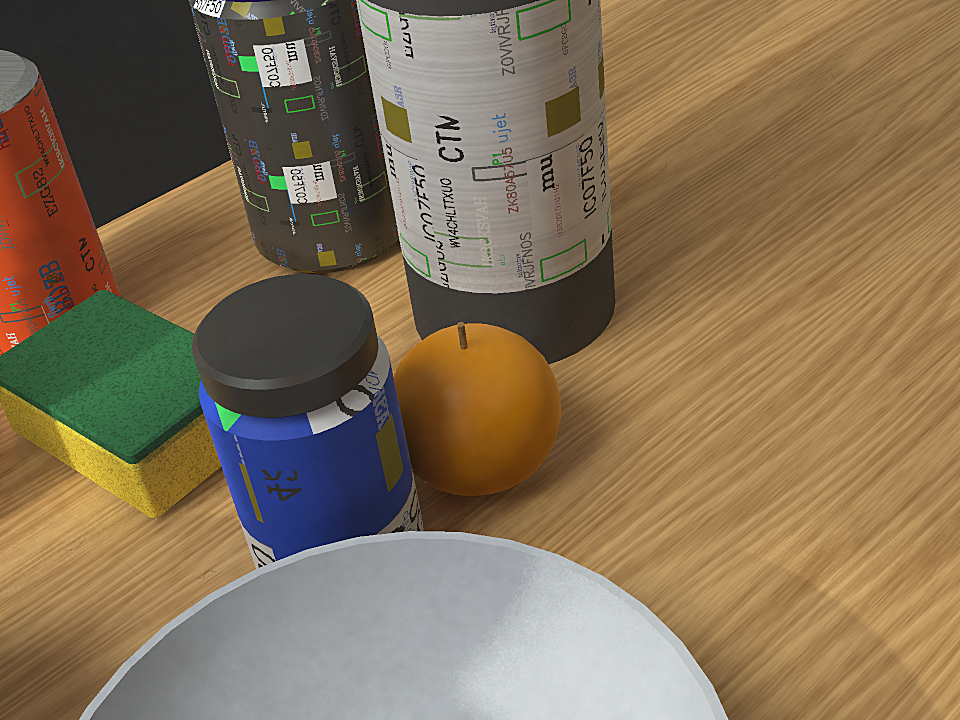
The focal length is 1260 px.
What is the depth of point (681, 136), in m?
0.642
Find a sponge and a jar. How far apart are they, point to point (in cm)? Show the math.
Sponge: at (113, 400), depth ≈ 47.2 cm
Jar: at (304, 415), depth ≈ 37.3 cm
Difference in the image plane ≈ 8.5 cm
Depth difference = 47.2 - 37.3 = 9.9 cm
Total distance = √(difference in the image plane² + depth difference²) = √(8.5² + 9.9²) = 13.0 cm
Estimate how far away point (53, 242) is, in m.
0.521
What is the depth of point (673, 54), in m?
0.711
